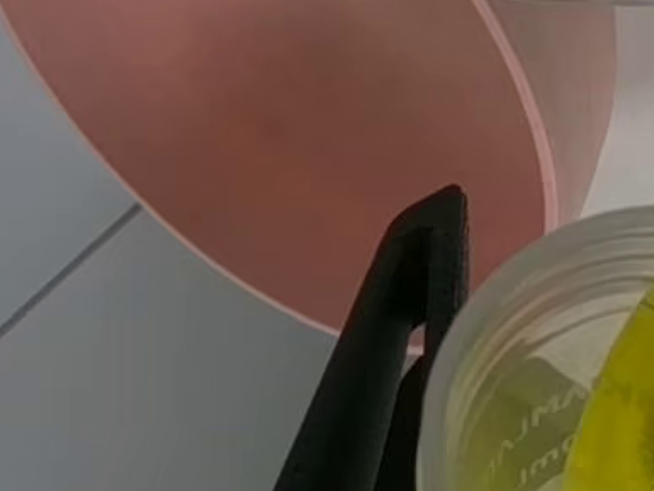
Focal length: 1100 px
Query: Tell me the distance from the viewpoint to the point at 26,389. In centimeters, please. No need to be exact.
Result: 46 centimetres
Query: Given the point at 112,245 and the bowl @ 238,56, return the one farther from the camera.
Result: the point at 112,245
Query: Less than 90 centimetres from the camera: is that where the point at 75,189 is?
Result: yes
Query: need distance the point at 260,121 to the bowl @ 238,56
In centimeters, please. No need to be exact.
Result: 2 centimetres
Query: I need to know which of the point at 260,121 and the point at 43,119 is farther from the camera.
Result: the point at 43,119
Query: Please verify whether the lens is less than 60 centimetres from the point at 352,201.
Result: yes
